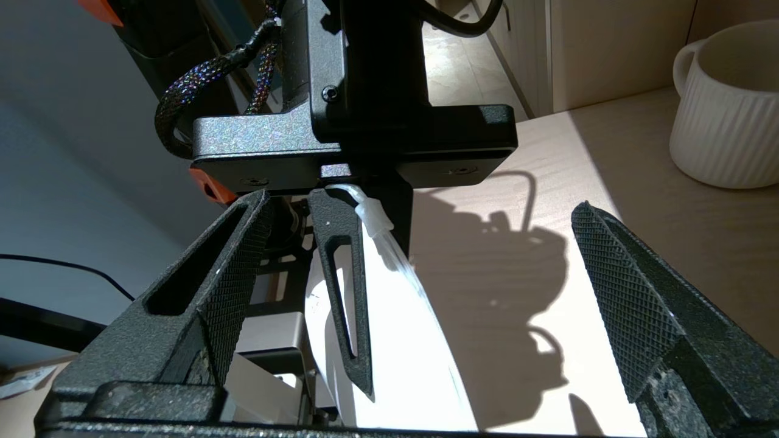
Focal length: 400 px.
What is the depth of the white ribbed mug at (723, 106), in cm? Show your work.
Actual size ≈ 12.4 cm
Opposite edges: (723, 29), (723, 188)
Apparent size = 188 − 29 = 159 px
Distance from the camera = focal length × actual size / apparent size = 400 × 12.4 / 159 = 31.2 cm
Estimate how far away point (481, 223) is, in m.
0.380
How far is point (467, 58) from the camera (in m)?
2.141
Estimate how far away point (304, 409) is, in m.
0.503
